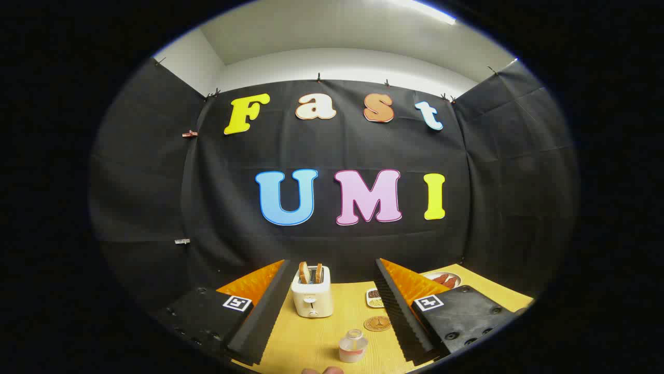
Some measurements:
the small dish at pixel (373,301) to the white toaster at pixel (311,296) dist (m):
0.249
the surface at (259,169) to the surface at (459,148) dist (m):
1.294
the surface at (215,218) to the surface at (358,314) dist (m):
0.804
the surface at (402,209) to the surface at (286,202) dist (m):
0.578
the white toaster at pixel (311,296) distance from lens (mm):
400
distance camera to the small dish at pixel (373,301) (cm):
49.0
